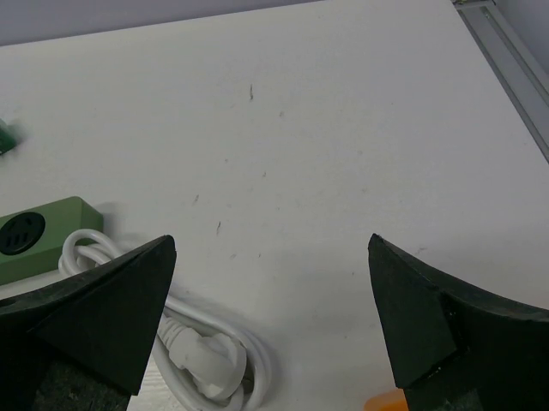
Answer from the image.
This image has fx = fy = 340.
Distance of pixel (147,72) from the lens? ~396 millimeters
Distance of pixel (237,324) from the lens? ~229 millimeters
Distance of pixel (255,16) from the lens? ~433 millimeters
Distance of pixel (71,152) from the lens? ~338 millimeters
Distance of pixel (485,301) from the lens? ~78 millimeters
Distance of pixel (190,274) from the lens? ~252 millimeters
